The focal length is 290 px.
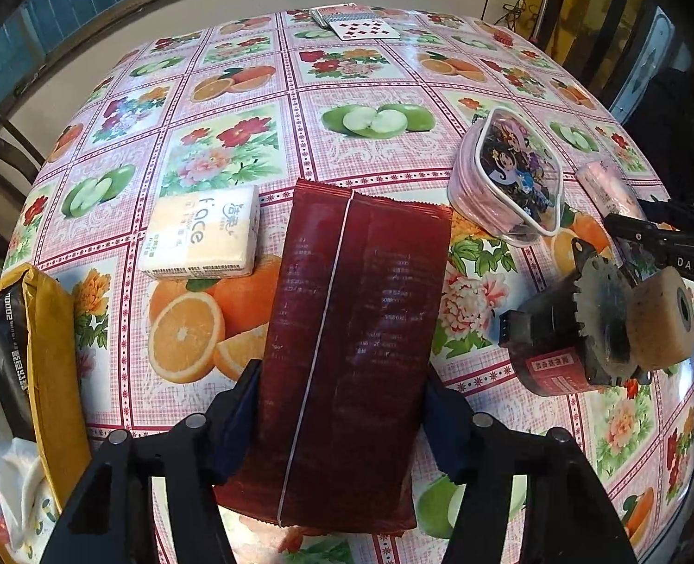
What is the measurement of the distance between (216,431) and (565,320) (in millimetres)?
129

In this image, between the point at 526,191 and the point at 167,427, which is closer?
the point at 167,427

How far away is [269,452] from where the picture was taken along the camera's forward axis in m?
0.087

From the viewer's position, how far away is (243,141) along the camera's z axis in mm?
182

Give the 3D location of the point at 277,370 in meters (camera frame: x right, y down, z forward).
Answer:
(-0.025, 0.032, 0.097)

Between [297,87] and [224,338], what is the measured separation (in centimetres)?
22.0

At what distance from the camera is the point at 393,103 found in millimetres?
203

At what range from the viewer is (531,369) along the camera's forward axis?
0.111 metres

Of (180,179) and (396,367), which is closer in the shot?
(396,367)

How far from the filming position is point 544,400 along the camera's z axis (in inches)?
4.65

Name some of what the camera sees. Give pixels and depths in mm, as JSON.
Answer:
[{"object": "dark red packet", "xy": [347, 352], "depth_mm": 98}, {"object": "fruit-print tablecloth", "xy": [376, 79], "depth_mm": 221}]

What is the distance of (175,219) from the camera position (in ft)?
0.430

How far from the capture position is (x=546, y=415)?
4.52 inches

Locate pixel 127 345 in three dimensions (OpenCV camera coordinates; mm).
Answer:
(-123, 35, 123)

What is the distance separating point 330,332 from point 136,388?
11.3 centimetres

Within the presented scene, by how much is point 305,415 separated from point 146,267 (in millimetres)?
108

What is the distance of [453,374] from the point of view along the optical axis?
12.4 cm

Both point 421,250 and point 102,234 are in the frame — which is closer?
point 421,250
